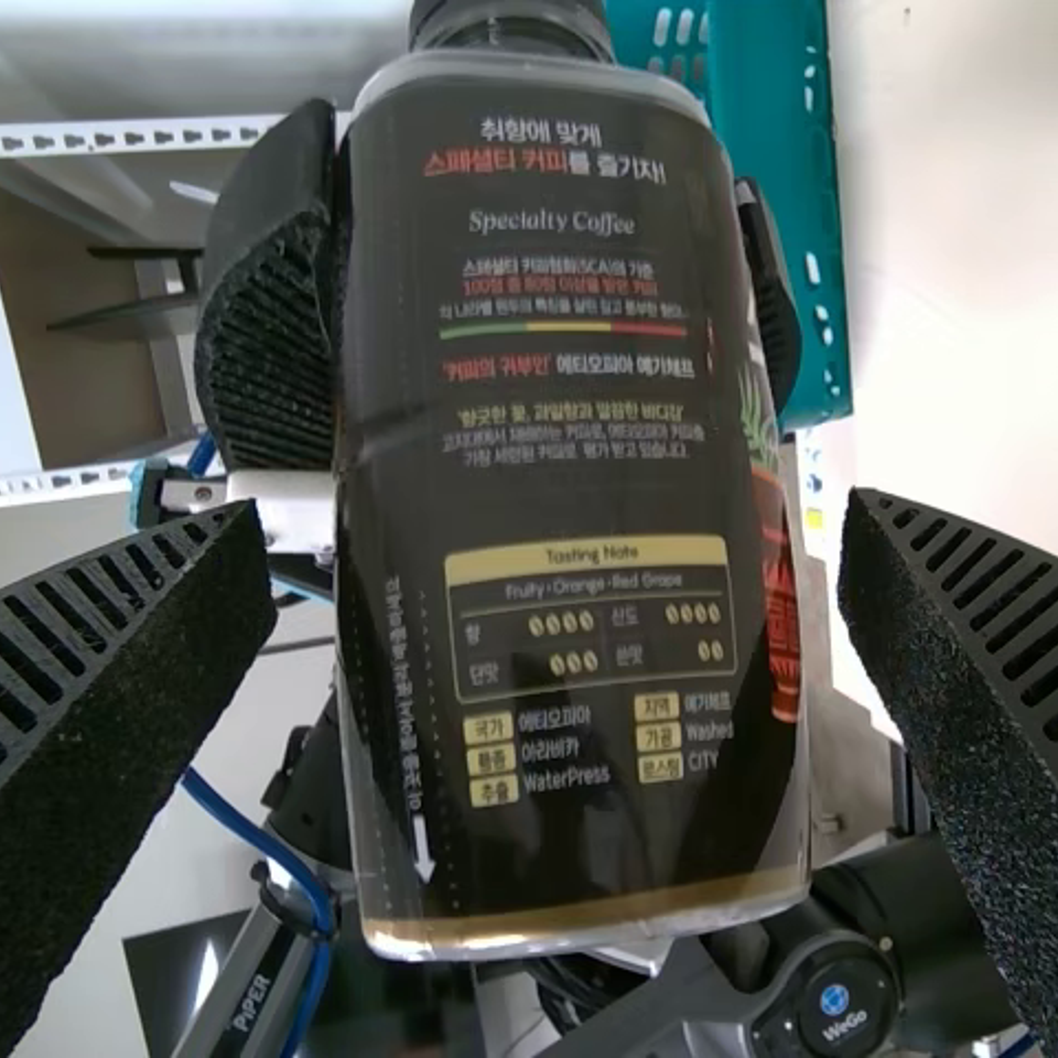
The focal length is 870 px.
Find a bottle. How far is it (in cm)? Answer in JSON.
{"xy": [574, 739], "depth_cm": 9.6}
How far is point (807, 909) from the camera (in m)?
0.415
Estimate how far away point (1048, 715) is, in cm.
7.4
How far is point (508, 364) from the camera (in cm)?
9.1
